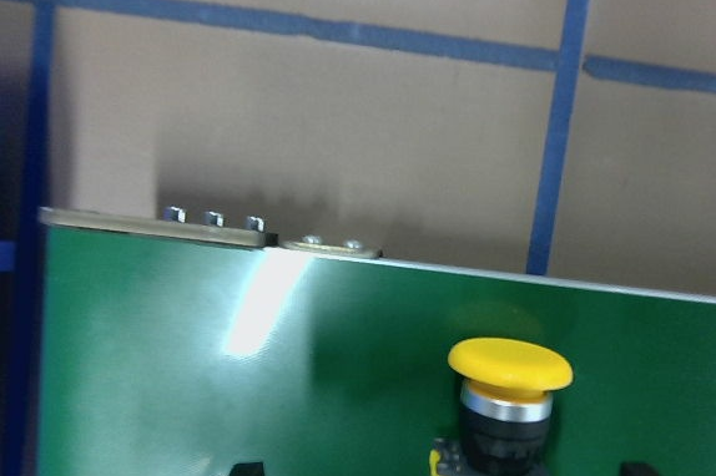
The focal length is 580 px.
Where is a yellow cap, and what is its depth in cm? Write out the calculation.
Position in the image: (505, 369)
Endpoints: (449, 360), (571, 380)
Size in the image = √((571 - 449)² + (380 - 360)²) = 124 px
Actual size ≈ 4.5 cm
Depth = focal length × actual size / size in the image = 580 × 4.5 / 124 = 21.0 cm
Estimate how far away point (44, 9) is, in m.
0.269
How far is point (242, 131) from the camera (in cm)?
27.7
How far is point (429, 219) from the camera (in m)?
0.279
